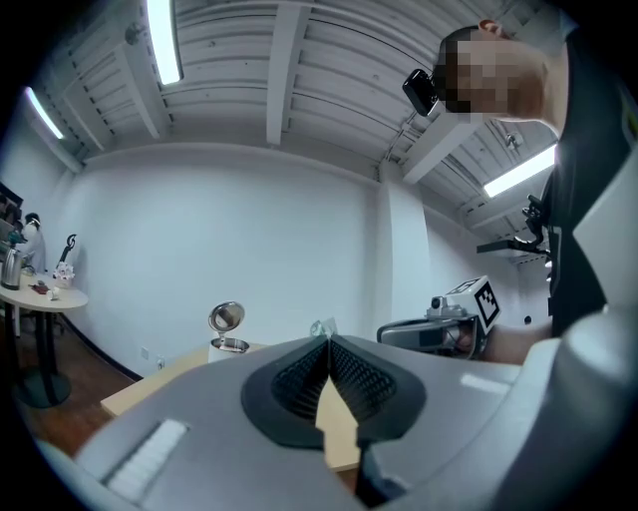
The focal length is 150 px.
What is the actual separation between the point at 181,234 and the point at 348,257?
1.502 metres

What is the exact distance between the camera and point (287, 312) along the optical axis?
110.5 centimetres

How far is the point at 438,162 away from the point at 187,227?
239.7 cm

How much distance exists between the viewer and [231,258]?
1.097 m

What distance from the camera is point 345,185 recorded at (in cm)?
152.6

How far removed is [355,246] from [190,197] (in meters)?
1.644

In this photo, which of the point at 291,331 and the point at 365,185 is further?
the point at 365,185

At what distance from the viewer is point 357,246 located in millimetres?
1381

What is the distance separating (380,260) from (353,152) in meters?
1.325

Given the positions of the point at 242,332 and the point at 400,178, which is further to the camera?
the point at 400,178

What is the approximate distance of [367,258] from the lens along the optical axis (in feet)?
4.505

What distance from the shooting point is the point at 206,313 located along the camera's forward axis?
37.46 inches

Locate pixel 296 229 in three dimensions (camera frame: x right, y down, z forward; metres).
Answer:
(-0.211, -0.236, 1.279)

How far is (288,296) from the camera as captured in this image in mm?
1136

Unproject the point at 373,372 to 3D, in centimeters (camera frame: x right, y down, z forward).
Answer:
(2.7, 6.0, 6.4)

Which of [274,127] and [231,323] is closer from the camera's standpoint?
[231,323]

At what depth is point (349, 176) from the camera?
1525 millimetres

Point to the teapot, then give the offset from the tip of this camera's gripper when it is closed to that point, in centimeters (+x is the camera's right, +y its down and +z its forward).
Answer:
[228,345], offset (-30.2, 23.3, 28.5)
